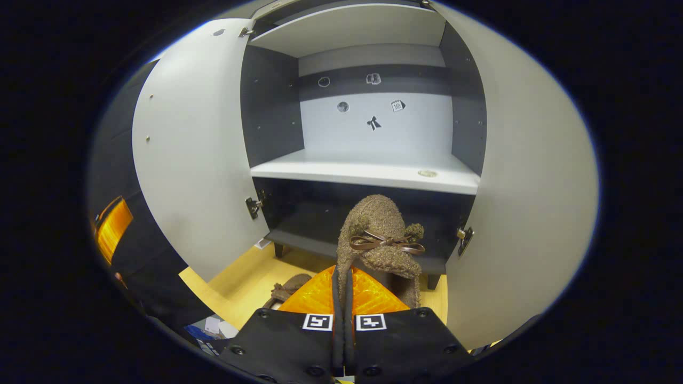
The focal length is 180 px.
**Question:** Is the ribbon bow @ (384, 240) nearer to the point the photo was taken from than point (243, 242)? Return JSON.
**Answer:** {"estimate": true}

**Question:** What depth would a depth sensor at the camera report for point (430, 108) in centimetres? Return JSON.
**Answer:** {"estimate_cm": 39.5}

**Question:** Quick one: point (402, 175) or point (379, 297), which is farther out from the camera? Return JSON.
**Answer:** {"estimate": "point (402, 175)"}

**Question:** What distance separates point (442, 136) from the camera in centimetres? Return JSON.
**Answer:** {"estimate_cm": 42.3}

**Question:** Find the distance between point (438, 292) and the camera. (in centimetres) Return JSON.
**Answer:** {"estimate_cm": 31.0}

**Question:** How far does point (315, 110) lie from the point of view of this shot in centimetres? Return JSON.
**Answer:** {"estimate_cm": 52.1}

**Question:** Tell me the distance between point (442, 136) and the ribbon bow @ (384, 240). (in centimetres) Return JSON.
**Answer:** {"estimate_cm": 46.3}

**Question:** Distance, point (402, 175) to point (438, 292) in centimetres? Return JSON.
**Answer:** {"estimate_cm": 34.9}

